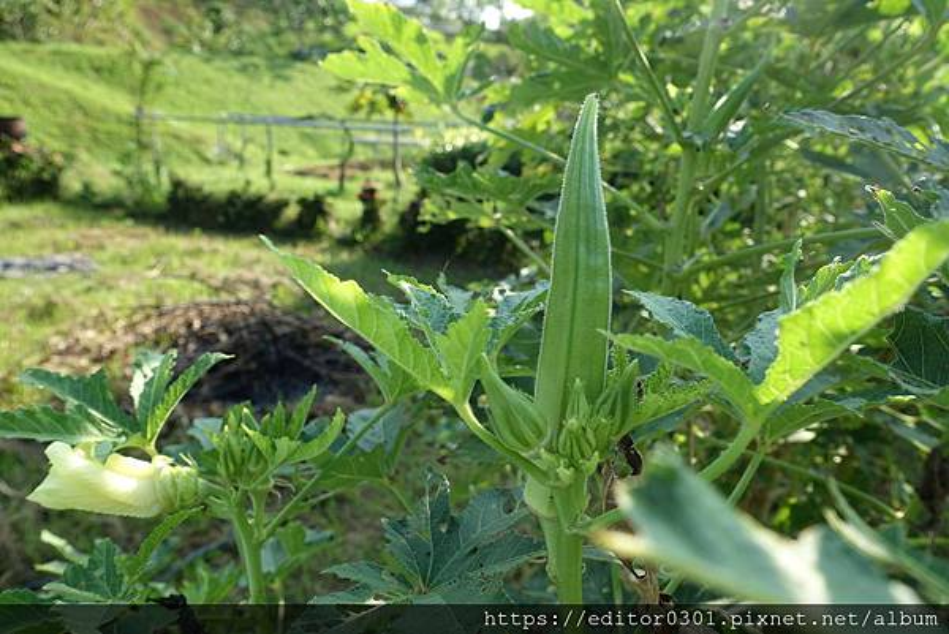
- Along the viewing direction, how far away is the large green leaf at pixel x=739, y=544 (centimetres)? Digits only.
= 31.7
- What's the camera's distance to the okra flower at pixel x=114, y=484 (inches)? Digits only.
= 21.5
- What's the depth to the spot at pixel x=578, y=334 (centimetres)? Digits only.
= 53.2
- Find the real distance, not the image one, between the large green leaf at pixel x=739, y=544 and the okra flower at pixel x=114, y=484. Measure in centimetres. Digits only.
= 31.8
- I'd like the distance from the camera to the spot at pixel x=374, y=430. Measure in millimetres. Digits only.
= 781
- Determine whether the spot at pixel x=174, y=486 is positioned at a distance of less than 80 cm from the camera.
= Yes
